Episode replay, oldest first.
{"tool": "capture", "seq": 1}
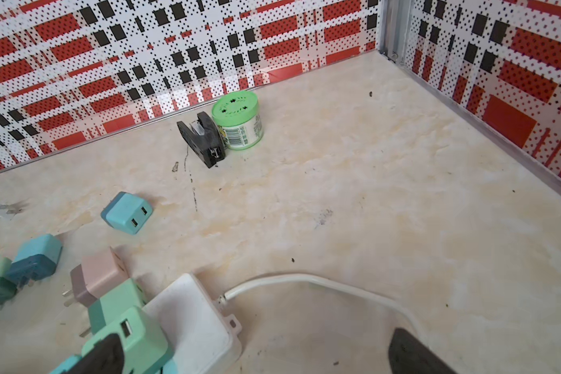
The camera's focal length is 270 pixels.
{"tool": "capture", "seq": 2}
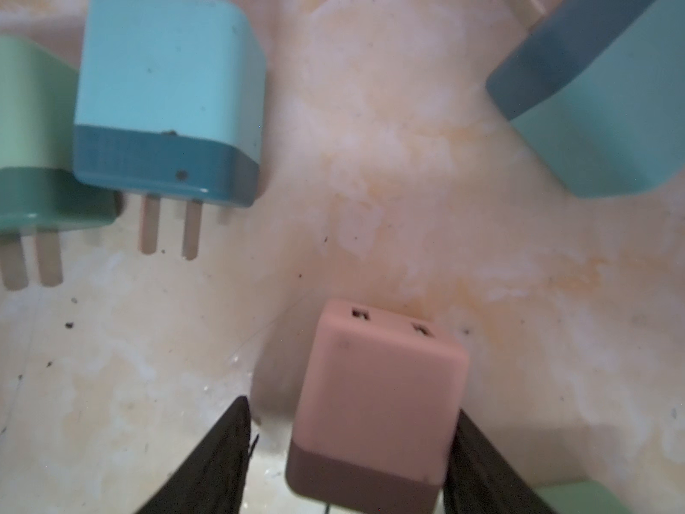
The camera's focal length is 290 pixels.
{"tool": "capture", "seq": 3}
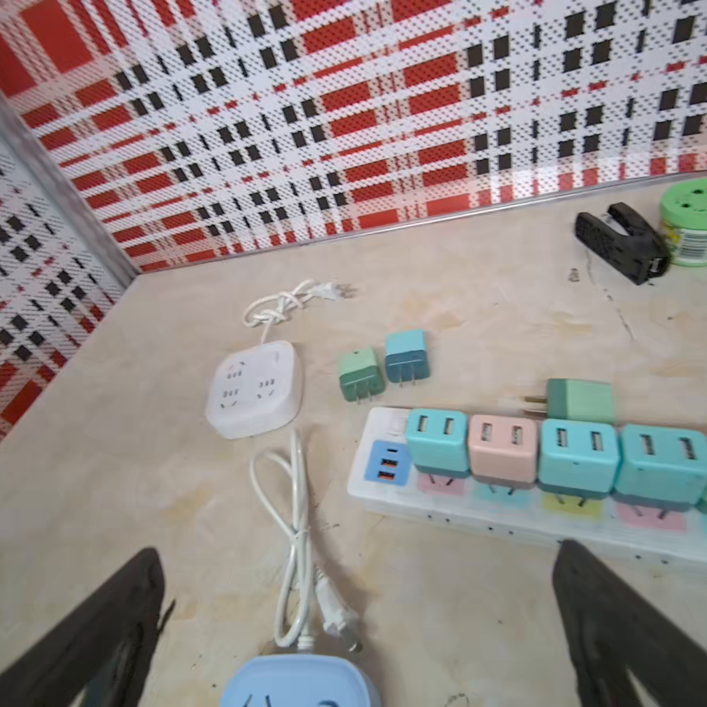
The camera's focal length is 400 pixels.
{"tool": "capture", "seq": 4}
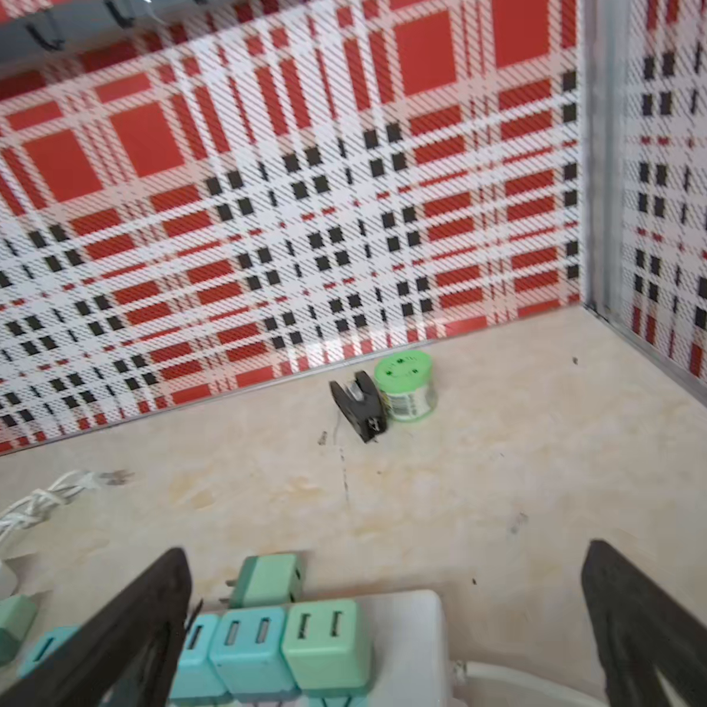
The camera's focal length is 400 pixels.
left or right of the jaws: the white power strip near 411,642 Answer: right
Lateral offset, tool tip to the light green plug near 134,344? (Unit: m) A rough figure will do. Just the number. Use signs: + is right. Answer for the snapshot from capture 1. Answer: -0.07
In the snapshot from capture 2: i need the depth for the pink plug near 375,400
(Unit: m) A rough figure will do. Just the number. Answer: 0.07
